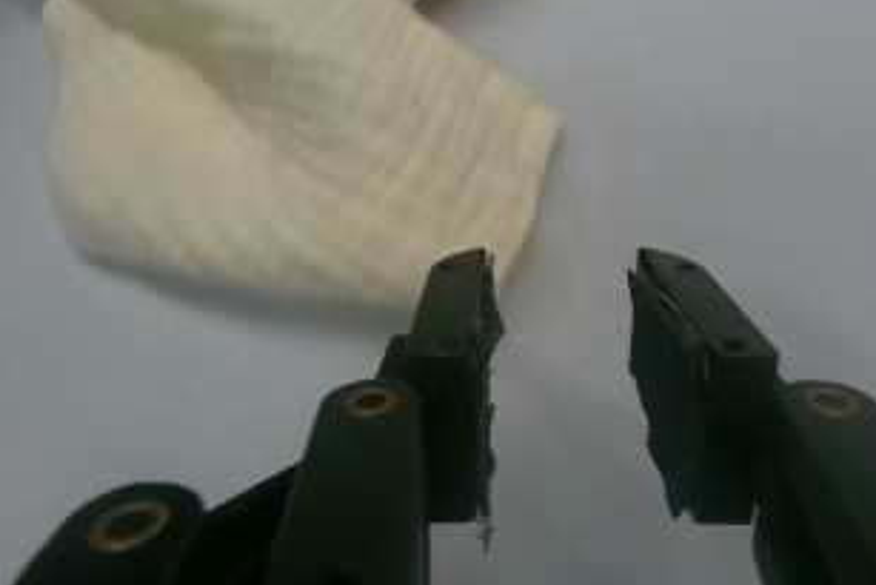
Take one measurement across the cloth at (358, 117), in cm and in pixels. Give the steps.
Physical size: about 15.1 cm
Edges: (54, 105), (559, 126)
Size in pixels = sqrt((559 - 54)^2 + (126 - 105)^2) = 505 px
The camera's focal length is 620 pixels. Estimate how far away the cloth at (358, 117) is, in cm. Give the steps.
Depth = focal length * physical size / size in pixels = 620 * 15.1 / 505 = 18.5 cm
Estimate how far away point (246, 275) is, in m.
0.158
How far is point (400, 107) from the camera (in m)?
0.171
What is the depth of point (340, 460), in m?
0.061
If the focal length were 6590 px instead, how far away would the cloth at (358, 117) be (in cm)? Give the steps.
Depth = focal length * physical size / size in pixels = 6590 * 15.1 / 505 = 197.0 cm
